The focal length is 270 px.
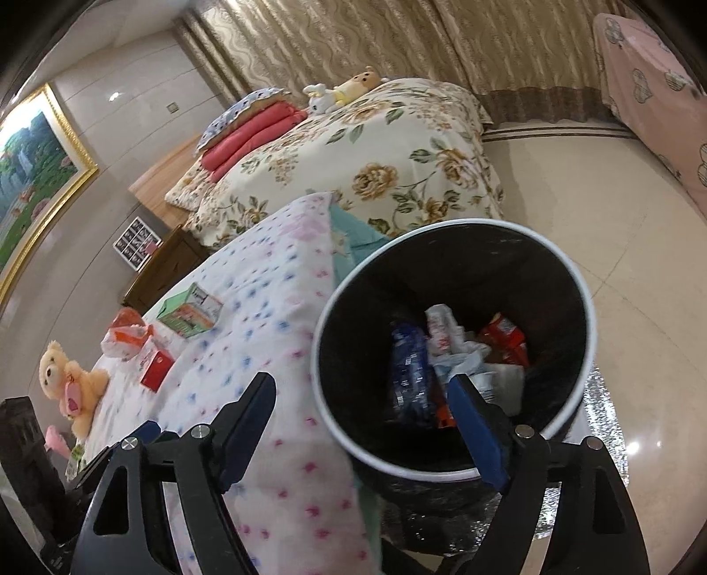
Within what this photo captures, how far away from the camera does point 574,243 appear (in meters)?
0.635

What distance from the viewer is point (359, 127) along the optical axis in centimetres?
69.9

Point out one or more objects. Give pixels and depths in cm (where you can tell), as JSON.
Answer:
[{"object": "white-rimmed black bin", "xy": [579, 283], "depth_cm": 13.1}, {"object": "teddy bear", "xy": [66, 376]}, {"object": "blue wrapper", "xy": [408, 367], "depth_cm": 24.2}, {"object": "floral bed", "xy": [375, 168], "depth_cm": 74.2}]

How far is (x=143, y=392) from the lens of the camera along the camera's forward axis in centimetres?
28.1

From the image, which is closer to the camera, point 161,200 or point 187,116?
point 161,200

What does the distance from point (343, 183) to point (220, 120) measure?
0.919 metres

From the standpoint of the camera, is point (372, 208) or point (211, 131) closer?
point (372, 208)

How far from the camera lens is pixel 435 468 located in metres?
0.120

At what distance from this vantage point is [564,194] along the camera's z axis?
30.31 inches

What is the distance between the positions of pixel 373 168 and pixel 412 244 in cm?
61.5

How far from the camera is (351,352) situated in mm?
228

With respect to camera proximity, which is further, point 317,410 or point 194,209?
point 194,209

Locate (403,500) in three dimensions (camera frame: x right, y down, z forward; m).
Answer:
(0.027, 0.121, 0.134)

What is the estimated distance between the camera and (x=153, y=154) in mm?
1290

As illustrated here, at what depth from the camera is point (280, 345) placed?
0.196 metres

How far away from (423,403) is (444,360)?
48mm

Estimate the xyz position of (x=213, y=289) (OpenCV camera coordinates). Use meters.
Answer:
(-0.195, -0.018, 0.327)

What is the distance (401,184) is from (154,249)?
1321mm
